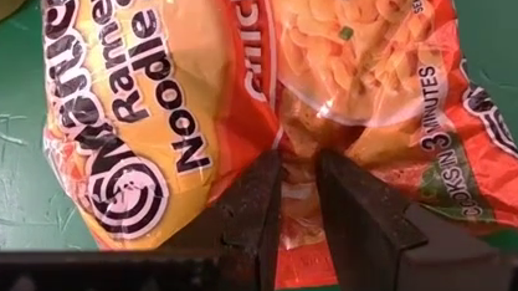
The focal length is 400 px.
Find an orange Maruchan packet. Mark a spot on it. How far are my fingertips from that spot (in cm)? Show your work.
Where the fingertips would meet: at (301, 167), depth: about 11.0 cm
Orange Maruchan packet: at (240, 44), depth: about 9.9 cm
Ahead = object depth - fingertip depth = 9.9 - 11.0 = -1.1 cm
Right of the fingertips: about -1.6 cm
Down from the fingertips: about -3.2 cm
Distance = sqrt(ahead^2 + right^2 + down^2) = sqrt((-1.1)^2 + (-1.6)^2 + (-3.2)^2) = 3.7 cm
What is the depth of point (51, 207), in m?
0.14
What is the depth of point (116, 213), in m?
0.10
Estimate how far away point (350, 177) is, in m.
0.09
